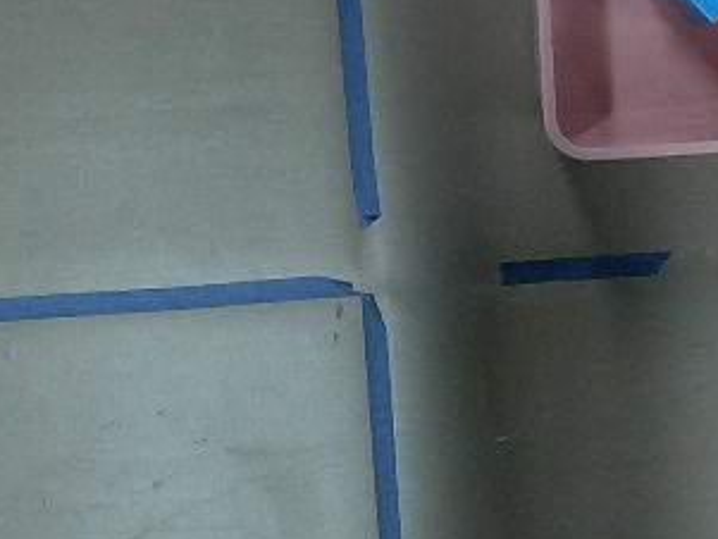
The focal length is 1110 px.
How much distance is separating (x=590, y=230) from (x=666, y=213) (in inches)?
1.33

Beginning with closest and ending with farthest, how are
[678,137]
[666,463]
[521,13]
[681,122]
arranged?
[678,137] → [681,122] → [521,13] → [666,463]

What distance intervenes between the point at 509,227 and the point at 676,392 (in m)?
0.105

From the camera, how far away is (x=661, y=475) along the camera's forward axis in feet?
1.608

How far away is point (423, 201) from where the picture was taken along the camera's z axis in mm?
473

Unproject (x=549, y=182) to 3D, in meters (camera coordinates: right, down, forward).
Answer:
(0.082, -0.037, 0.469)

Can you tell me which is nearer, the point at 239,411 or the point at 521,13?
the point at 521,13

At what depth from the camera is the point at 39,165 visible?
47.8cm

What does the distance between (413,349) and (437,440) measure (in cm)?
4.2

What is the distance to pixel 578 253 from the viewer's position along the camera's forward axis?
474mm

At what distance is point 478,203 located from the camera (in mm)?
472

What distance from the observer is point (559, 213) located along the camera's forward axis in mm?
471

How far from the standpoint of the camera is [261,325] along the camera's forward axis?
486 mm

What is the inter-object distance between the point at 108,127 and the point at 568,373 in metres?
0.224

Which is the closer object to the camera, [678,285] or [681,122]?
[681,122]

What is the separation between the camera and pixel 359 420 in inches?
19.38

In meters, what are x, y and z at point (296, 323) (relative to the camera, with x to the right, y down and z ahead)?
(-0.027, 0.023, 0.485)

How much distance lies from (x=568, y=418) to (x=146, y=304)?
0.626 ft

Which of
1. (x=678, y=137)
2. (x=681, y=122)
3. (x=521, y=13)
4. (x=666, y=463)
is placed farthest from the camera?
(x=666, y=463)

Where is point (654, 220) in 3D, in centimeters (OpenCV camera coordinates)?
(12.8, -2.1, 47.0)

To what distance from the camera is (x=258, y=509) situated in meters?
0.502

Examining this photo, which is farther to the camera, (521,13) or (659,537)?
(659,537)

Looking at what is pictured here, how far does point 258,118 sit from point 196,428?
0.456ft
